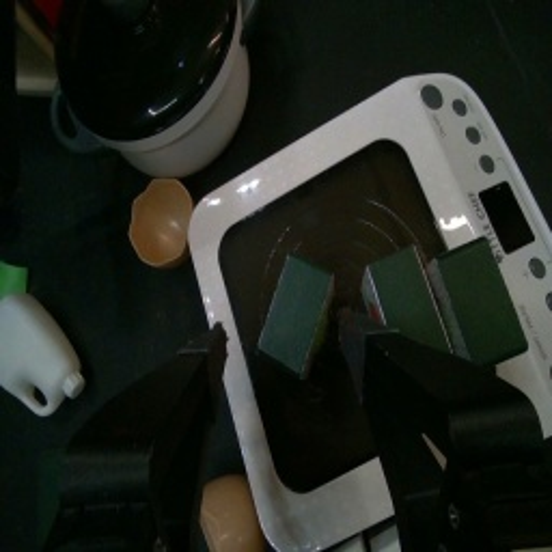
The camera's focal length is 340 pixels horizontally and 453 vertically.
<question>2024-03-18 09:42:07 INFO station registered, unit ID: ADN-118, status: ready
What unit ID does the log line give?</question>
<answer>The unit ID is ADN-118.</answer>
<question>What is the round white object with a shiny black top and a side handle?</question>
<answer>It is a cooking pot with a lid.</answer>
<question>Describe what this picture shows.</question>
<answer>A black gripper reaches over a white-framed cooktop-like appliance with green blocks on it, with a lidded pot, a white bottle and brown objects nearby on a dark surface.</answer>
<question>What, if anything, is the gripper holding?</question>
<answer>Nothing visibly held</answer>
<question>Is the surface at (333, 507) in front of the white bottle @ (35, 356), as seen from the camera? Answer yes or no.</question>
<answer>Yes.</answer>
